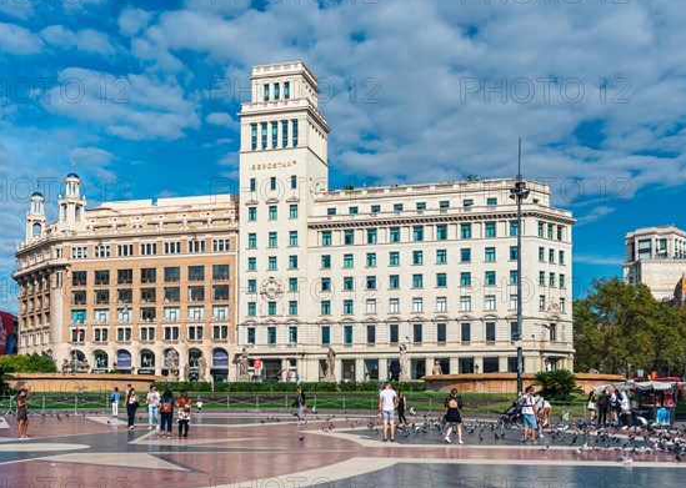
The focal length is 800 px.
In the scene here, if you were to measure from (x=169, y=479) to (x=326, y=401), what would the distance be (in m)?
33.8

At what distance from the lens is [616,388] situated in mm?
36564

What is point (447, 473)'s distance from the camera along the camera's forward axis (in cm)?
1816

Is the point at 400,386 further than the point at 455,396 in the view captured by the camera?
Yes

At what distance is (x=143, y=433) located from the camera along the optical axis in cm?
3075

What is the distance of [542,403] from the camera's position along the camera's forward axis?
1180 inches

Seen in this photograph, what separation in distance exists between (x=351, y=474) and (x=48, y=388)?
60896mm

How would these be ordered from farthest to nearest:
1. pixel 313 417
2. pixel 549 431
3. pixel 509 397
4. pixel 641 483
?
pixel 509 397, pixel 313 417, pixel 549 431, pixel 641 483

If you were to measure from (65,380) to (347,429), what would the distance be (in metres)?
48.0

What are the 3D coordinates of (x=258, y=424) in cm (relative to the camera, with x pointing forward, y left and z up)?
(3694, 393, -838)

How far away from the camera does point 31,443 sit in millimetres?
26307

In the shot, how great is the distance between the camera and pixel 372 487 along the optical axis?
1626cm

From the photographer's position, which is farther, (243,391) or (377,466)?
(243,391)

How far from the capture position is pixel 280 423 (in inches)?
1499

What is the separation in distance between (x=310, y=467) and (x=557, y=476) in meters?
5.83

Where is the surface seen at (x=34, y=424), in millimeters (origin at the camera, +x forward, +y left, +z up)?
(36838, 14276, -8386)

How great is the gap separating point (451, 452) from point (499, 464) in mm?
3052

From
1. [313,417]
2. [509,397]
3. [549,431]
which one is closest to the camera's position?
[549,431]

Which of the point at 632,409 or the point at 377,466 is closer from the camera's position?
the point at 377,466

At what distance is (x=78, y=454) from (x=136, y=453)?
1.61 meters

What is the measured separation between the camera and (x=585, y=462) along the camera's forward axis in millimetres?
20727

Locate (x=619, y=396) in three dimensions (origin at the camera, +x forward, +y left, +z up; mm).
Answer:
(34273, -11767, -6502)

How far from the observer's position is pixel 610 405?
3779 cm
